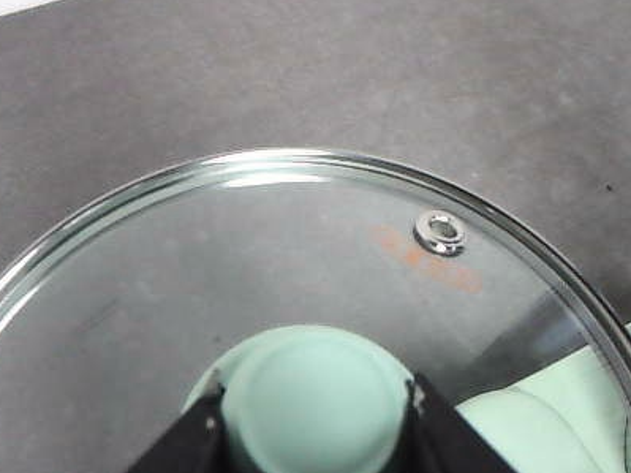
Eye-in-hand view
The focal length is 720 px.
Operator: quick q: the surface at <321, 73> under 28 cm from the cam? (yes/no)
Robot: No
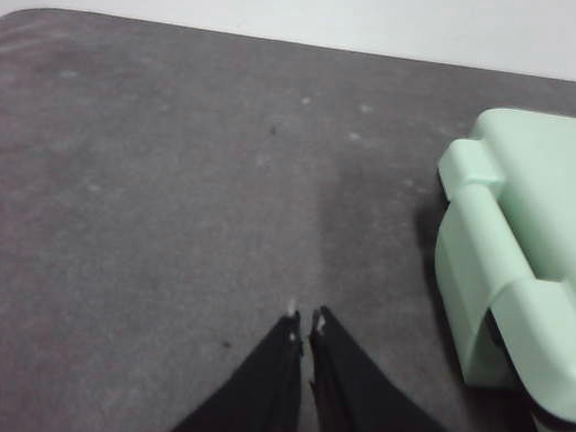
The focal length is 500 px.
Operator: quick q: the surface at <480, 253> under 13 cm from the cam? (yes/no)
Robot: No
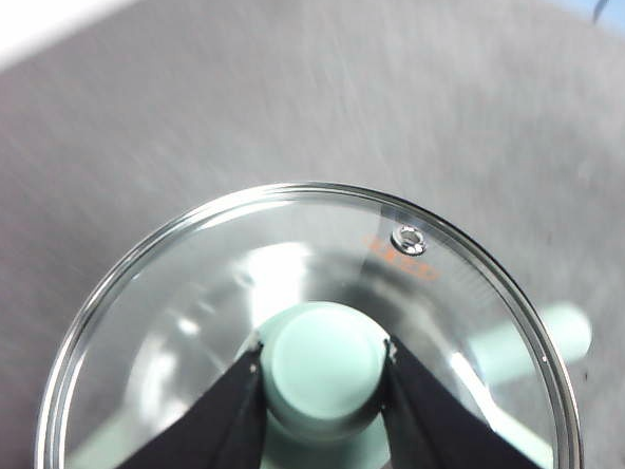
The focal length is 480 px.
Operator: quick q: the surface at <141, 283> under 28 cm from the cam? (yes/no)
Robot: Yes
